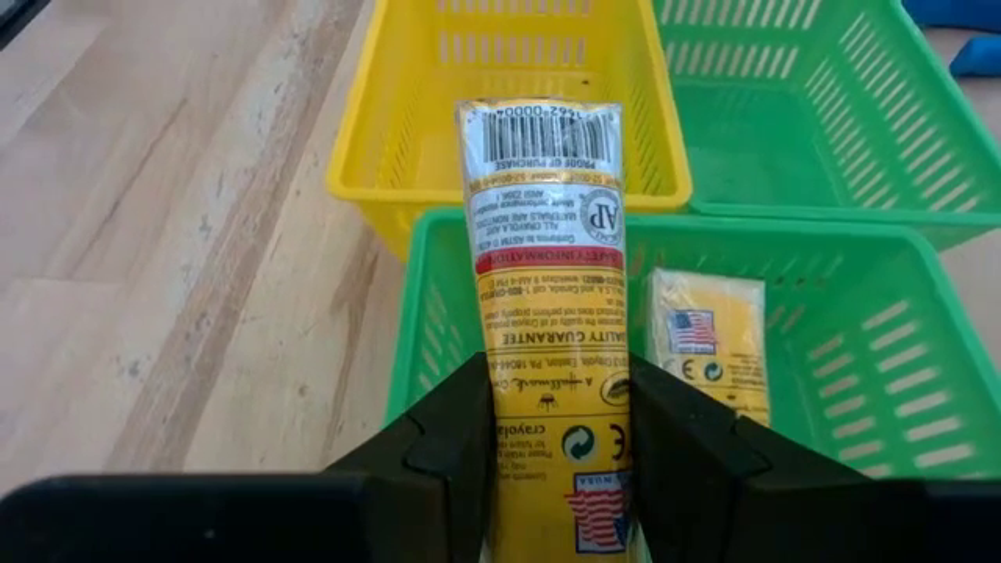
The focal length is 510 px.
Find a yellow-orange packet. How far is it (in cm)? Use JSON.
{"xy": [540, 143], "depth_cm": 8.7}
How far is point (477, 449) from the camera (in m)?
0.075
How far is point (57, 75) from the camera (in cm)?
26.8
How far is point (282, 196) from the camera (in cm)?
22.7
